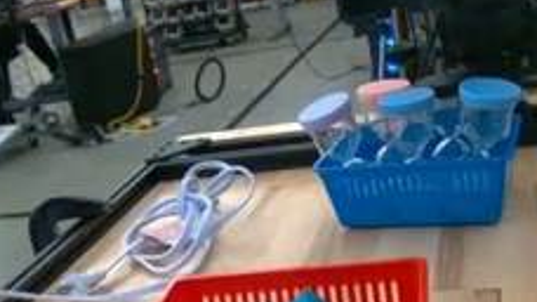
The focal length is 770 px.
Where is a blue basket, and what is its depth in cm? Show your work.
Position in the image: (443, 192)
Edge pixels: (334, 208), (509, 169)
Span in pixels = √((509 − 334)² + (208 − 169)²) = 179 px
Actual span ≈ 13.8 cm
Distance from the camera = focal length × actual span / span in pixels = 770 × 13.8 / 179 = 59.4 cm
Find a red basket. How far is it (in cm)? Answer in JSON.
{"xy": [382, 289], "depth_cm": 43.7}
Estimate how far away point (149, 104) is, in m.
4.617
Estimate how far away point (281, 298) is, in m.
0.445
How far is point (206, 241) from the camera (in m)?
0.648
